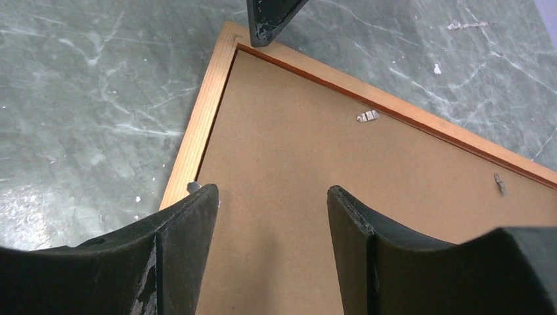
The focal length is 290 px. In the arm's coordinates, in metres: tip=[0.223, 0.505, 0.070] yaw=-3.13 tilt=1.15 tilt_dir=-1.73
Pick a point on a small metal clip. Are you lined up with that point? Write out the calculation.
Small metal clip: pixel (368, 116)
Going straight down, the gripper lands at: (251, 199)
Error right in the picture ≈ 0.099 m
Error up in the picture ≈ 0.073 m
Picture right, in the arm's axes = (cos(yaw), sin(yaw)) = (cos(-3.13), sin(-3.13)) = (-1.000, -0.012)
Picture up, in the arm's axes = (-sin(yaw), cos(yaw)) = (0.012, -1.000)
Move = error right × picture right + error up × picture up = 0.099 × (-1.000, -0.012) + 0.073 × (0.012, -1.000) = (-0.098, -0.074) m
New position = tip + move = (0.223, 0.505) + (-0.098, -0.074) = (0.125, 0.431) m
Distance to move = √((-0.098)² + (-0.074)²) = 0.123 m
Lined up (within 0.02 m)? 0.123 ≥ 0.02, so no
